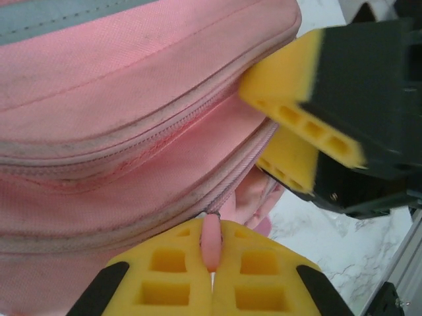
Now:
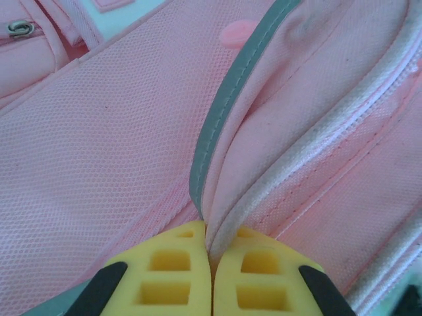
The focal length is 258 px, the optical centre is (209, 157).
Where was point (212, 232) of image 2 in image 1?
moved
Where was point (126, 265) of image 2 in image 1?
on the gripper
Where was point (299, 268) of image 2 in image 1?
on the gripper
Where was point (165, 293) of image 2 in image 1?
on the gripper
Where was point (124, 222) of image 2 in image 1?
out of view
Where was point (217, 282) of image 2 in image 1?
on the gripper
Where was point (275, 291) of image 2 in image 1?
on the gripper
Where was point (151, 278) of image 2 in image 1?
on the gripper
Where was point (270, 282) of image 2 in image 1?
on the gripper
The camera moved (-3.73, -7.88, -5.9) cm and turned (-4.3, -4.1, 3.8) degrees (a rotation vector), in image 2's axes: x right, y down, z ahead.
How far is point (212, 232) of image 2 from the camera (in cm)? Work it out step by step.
In image 1: it moved, so can't triangulate
Depth ≈ 7.3 cm
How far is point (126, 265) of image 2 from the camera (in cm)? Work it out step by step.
In image 1: it moves with the camera, so can't triangulate
Depth ≈ 6.3 cm
